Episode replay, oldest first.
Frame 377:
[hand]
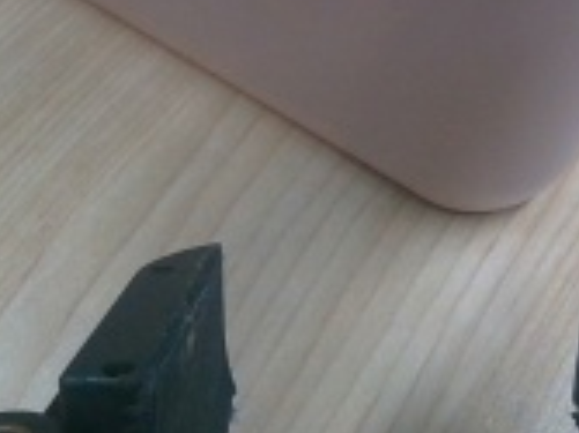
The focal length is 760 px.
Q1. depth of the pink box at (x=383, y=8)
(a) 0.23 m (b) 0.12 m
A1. b

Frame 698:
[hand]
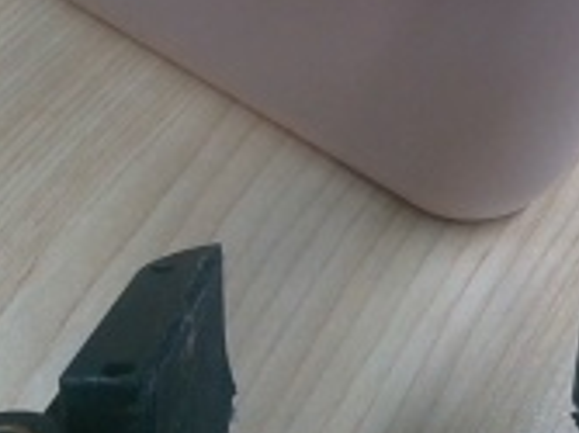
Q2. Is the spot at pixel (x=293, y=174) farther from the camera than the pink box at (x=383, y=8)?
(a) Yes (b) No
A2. a

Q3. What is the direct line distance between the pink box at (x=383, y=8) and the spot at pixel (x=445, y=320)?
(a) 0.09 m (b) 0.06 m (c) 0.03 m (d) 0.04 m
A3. b

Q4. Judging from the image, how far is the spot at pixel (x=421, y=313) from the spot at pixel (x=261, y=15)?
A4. 0.06 m.

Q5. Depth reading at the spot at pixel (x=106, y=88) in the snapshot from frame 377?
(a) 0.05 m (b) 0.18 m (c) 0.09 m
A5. b

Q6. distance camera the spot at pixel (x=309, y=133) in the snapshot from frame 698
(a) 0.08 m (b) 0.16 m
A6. b

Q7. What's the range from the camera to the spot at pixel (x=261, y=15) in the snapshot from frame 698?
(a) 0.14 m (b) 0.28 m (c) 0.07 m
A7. a

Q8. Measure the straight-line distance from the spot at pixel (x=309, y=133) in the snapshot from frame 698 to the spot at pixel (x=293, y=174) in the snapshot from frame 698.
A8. 0.01 m.

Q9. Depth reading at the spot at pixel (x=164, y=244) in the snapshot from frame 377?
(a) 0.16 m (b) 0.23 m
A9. a

